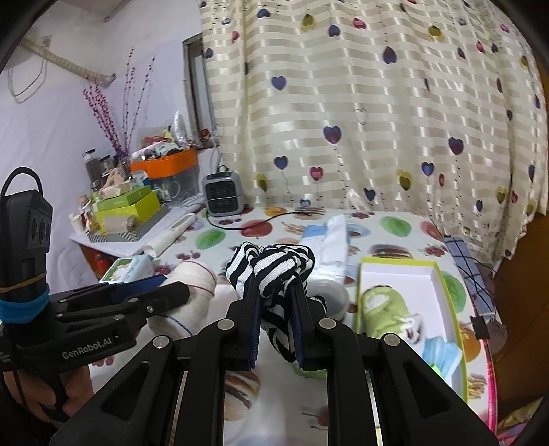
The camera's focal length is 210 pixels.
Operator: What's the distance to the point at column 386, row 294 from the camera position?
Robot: 24.3 centimeters
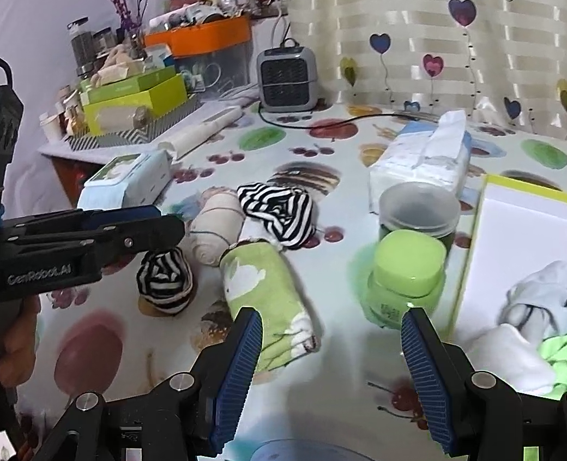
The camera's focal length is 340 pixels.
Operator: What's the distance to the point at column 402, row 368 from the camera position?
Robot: 21.2 centimeters
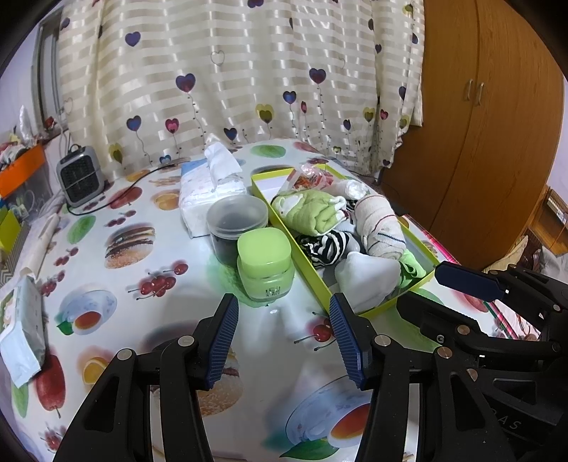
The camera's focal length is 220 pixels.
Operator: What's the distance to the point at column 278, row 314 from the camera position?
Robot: 21.2 centimeters
